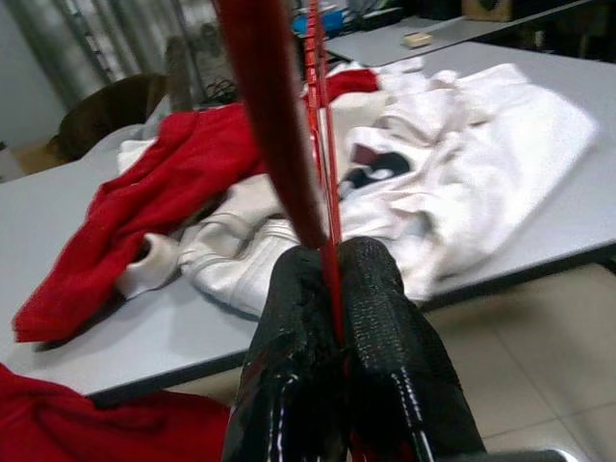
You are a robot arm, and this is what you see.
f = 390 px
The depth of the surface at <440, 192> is 31 cm.
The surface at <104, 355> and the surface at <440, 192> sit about 27 cm from each other.
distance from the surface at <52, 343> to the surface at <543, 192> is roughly 39 cm
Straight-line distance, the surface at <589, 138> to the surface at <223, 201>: 34 cm.
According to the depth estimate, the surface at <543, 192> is 31 cm from the camera.
